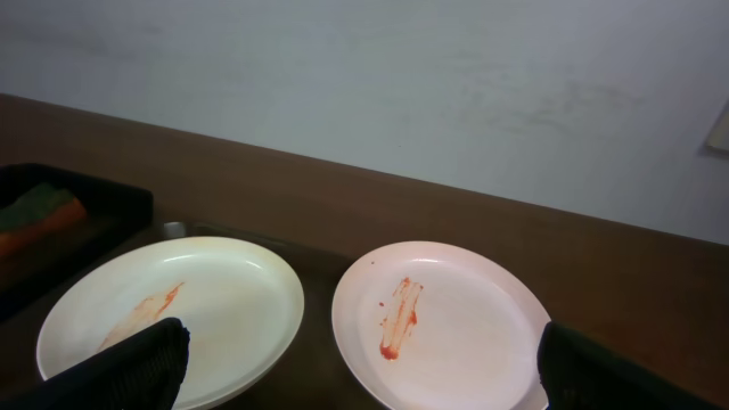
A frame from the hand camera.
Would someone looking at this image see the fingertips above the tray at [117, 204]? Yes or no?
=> No.
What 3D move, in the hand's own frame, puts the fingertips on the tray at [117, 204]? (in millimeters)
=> 277 millimeters to the left; 102 millimeters down; 303 millimeters forward.
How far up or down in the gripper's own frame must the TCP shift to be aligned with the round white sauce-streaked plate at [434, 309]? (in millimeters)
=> 159 millimeters down.
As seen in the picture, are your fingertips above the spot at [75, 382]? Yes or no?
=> Yes.
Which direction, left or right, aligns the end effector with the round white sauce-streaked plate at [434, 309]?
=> Right.
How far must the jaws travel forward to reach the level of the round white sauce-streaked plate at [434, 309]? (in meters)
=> 0.198 meters.
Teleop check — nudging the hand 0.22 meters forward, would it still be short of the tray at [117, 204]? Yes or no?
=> Yes.
